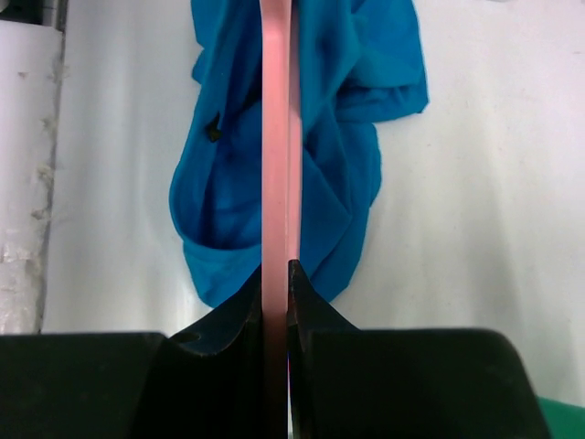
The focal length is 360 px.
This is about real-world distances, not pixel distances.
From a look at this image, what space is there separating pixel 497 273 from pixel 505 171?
124 millimetres

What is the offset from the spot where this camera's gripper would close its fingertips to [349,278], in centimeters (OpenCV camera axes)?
(5.6, 3.3, 18.5)

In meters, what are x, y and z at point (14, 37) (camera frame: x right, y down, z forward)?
(-0.236, -0.156, 0.301)

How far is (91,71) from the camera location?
316 mm

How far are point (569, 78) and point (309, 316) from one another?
0.592 m

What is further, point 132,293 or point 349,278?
point 349,278

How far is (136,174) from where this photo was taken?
1.023 ft

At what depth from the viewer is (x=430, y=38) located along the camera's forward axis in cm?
43.3

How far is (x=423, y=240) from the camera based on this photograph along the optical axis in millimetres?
379

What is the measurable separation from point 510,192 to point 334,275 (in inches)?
10.02

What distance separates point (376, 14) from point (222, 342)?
0.395m

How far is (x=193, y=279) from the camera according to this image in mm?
292

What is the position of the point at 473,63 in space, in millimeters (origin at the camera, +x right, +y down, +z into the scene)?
(222, -197, 444)

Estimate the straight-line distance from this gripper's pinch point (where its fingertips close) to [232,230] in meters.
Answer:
0.126

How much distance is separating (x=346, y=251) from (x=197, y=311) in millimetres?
141

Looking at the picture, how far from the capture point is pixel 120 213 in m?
0.303

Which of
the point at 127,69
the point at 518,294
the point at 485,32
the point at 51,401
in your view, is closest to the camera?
the point at 51,401

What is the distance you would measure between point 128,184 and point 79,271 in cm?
8.0

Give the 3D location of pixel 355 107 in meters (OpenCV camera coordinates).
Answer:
(0.059, -0.111, 0.348)

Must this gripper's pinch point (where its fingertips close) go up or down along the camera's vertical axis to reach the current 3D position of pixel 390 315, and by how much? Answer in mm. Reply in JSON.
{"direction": "down", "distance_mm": 72}

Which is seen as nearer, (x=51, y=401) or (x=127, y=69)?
(x=51, y=401)

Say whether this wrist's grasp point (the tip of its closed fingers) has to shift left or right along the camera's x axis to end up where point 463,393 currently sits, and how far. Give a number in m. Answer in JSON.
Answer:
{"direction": "right", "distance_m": 0.019}

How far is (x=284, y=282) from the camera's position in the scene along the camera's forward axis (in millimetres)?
102

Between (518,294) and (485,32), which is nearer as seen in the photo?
(518,294)

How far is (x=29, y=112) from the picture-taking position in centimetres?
29.5

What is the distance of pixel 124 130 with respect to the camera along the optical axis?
0.315 m

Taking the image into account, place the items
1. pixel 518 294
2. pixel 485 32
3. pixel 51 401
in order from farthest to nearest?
pixel 485 32 → pixel 518 294 → pixel 51 401
